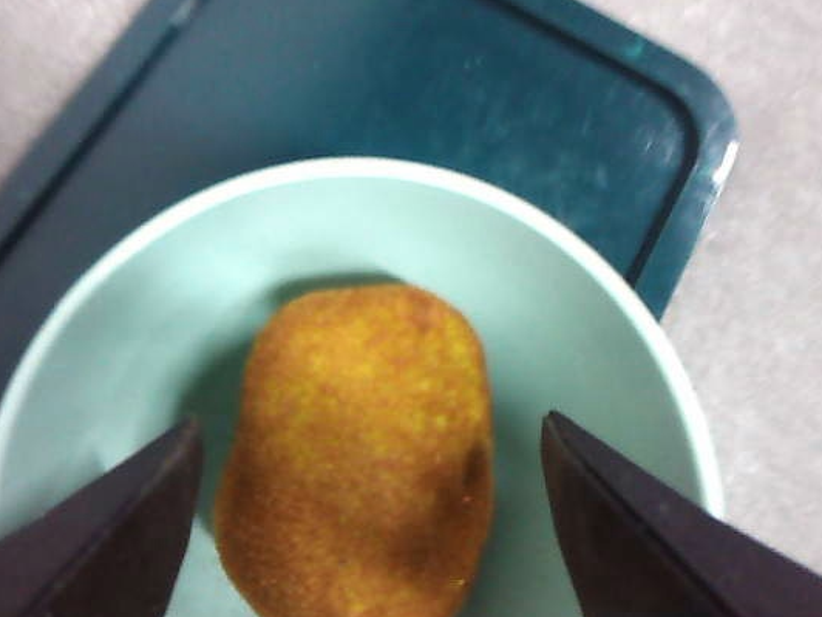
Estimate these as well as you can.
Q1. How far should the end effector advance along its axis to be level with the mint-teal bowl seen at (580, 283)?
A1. 1.8 cm

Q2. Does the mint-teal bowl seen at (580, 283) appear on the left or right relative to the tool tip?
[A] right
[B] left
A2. [A] right

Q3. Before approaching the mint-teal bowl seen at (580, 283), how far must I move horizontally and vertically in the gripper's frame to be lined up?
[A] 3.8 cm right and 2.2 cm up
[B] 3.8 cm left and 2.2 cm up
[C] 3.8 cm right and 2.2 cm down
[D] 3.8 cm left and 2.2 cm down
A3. [A] 3.8 cm right and 2.2 cm up

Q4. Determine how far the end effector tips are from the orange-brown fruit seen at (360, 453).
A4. 0.7 cm

